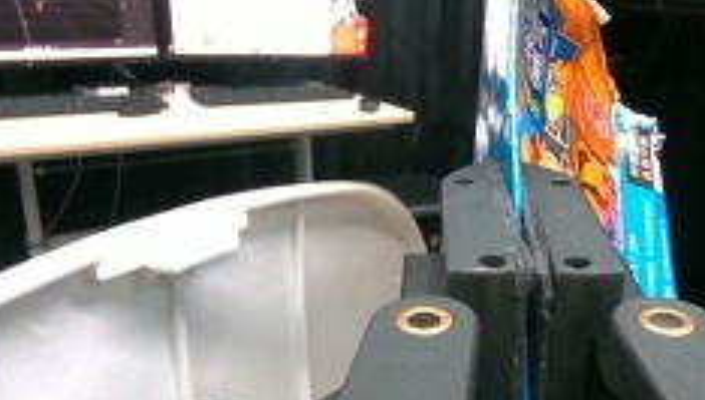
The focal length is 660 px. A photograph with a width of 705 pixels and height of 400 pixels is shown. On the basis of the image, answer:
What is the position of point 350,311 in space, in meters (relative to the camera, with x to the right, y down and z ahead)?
(0.000, 0.029, 0.168)

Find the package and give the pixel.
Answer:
[561,73]

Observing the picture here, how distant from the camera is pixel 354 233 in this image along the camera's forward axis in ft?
0.53

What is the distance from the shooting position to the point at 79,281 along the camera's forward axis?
0.11 m

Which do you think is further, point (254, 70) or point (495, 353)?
point (254, 70)

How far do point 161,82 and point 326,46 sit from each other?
1.662 ft

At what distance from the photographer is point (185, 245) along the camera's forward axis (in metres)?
0.12

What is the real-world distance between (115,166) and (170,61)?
0.34m

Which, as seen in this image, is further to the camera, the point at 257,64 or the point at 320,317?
the point at 257,64

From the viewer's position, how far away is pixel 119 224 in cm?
203.8

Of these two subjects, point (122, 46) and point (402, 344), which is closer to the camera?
point (402, 344)

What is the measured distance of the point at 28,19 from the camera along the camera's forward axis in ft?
5.62

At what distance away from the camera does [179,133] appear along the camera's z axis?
157.2 cm

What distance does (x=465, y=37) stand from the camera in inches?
104.24

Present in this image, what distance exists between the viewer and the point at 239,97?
1886 mm

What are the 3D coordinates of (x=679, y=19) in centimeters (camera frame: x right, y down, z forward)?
(67.1, -37.5, 127.6)

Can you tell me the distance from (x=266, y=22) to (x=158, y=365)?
1964 millimetres

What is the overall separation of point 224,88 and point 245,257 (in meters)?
1.88
